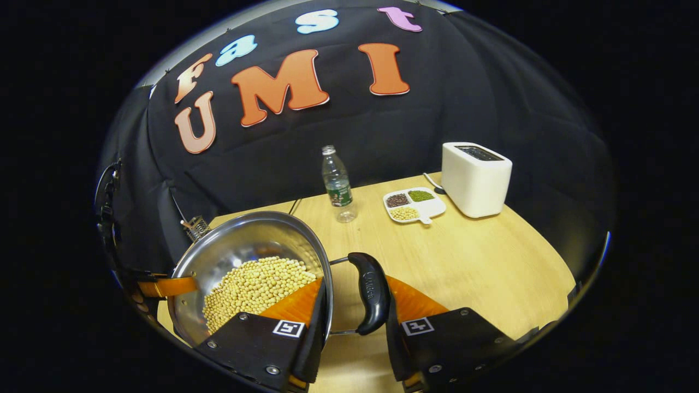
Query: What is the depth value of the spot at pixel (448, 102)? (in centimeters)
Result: 50.9
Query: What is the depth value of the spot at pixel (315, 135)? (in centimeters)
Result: 57.8
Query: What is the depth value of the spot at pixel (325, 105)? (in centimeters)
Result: 51.9
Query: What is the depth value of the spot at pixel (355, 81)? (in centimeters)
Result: 47.0
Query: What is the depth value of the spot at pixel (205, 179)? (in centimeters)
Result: 60.2
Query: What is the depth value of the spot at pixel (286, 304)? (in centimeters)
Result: 8.7
